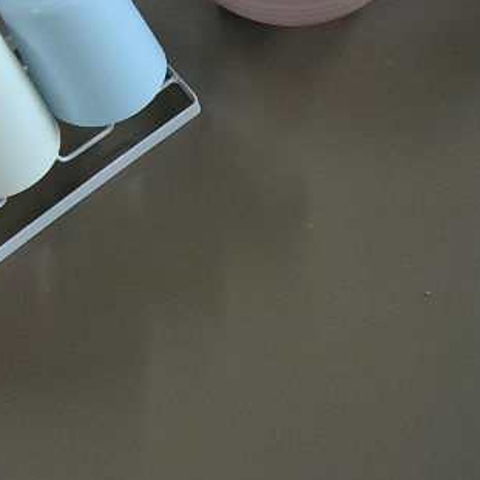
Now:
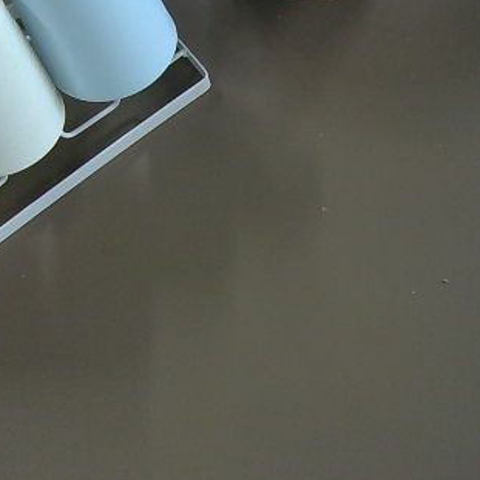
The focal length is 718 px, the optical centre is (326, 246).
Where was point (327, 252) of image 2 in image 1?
[313, 267]
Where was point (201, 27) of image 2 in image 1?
[190, 53]
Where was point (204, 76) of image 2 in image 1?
[194, 101]
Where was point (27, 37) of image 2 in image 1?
[24, 67]
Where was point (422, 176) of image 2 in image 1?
[403, 194]
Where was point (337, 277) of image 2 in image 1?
[322, 291]
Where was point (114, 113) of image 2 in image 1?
[108, 137]
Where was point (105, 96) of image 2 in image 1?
[99, 121]
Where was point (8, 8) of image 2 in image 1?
[6, 40]
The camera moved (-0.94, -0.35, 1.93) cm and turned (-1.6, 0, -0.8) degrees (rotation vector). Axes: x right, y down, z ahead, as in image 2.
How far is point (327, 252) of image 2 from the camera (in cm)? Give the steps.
Same point in image 1: (313, 267)
Lens distortion: small
Without the rotation = (313, 267) rotated by (1.6, 0, 0.8) degrees = (313, 247)
Shift in x = 313 − 327 = -14 px
Pixels from centre = 313 − 326 = -13 px
Depth = (focal length × move right − pixels from centre × move ahead) / shift = (718 × (-0.94) − (-13) × 1.93) / (-14) = (-674.92 − (-25.09)) / (-14) = -649.83 / (-14) = 46.4 cm
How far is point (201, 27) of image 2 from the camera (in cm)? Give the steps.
Same point in image 1: (190, 53)
Lens distortion: small
Without the rotation = (190, 53) rotated by (1.6, 0, 0.8) degrees = (192, 29)
Shift in x = 192 − 201 = -9 px, too small to triangulate
Depth by eye ≈ 50.1 cm
